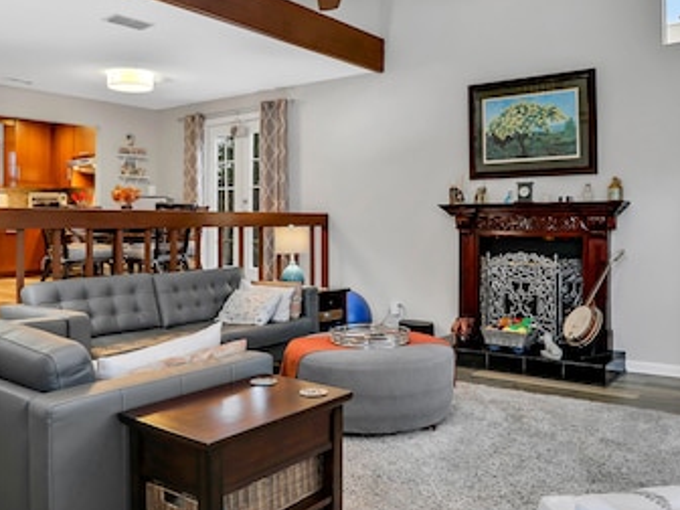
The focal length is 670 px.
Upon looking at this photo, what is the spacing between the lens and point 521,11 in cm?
562

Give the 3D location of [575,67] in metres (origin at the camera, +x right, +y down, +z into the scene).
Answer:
(1.91, -1.52, 5.35)

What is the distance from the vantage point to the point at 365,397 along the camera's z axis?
11.8ft

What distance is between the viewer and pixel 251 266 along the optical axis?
7.84 m

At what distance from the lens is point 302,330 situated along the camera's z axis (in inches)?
201

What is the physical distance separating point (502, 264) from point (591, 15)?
2.13m

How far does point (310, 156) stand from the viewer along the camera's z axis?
7.13 metres

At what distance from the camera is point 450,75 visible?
19.9 feet

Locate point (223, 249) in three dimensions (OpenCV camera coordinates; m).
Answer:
(-1.39, -0.07, 8.05)

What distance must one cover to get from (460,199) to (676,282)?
186cm

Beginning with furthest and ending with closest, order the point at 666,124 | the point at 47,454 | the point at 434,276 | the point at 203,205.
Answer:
1. the point at 203,205
2. the point at 434,276
3. the point at 666,124
4. the point at 47,454

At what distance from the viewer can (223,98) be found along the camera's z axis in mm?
7923

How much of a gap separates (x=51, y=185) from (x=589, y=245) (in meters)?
7.90

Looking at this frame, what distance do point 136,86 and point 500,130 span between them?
136 inches

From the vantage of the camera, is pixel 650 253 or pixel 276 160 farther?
pixel 276 160

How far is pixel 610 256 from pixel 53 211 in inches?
163

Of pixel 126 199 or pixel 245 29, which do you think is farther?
pixel 126 199

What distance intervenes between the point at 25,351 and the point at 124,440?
1.42 feet

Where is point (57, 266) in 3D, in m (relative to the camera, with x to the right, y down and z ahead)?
(-2.62, 0.10, 6.28)

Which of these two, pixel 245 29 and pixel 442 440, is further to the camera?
pixel 245 29

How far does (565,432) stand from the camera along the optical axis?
3736 millimetres

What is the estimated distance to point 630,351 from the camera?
5246mm

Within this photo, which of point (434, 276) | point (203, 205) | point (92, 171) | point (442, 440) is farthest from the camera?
point (92, 171)
